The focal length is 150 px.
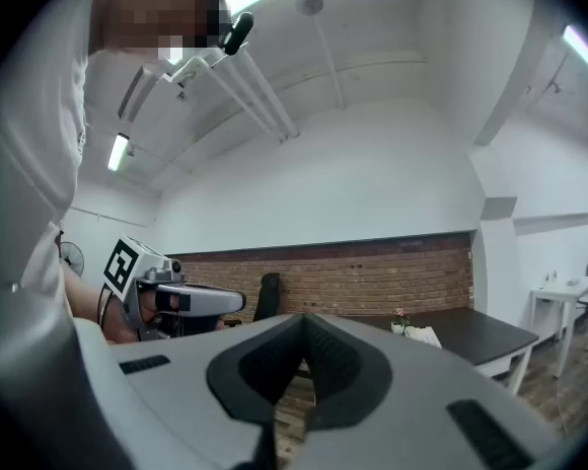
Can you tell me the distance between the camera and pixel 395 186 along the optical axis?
1.138 metres

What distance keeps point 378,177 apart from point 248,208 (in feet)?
4.672

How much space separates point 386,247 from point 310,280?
77.2 centimetres

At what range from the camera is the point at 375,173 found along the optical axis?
1.235 meters

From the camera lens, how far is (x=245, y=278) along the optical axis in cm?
179.3

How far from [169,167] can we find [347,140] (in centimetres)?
333.2

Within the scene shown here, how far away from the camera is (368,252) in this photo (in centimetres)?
127.2

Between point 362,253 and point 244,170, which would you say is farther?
point 244,170

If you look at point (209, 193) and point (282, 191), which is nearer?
point (282, 191)

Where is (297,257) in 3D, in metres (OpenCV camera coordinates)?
(0.036, 0.234, 1.556)

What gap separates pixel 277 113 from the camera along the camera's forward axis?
150.6 centimetres

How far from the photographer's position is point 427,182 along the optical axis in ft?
3.346

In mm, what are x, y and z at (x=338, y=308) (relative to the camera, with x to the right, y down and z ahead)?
(399, 674, 1280)

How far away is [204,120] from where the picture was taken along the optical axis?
1.750 m

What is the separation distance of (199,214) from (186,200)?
0.715 metres

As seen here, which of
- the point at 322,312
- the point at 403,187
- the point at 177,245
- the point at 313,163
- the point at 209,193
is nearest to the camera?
the point at 403,187

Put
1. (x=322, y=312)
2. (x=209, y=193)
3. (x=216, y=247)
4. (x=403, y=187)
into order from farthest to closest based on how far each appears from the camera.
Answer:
(x=209, y=193), (x=216, y=247), (x=322, y=312), (x=403, y=187)

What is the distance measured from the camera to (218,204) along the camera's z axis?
206.5 cm

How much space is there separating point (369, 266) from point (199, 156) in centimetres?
317.1

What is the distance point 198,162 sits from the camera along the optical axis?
2.559 m

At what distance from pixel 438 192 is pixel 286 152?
1640 millimetres

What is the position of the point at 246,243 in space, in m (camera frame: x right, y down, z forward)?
(-0.532, 0.095, 1.693)
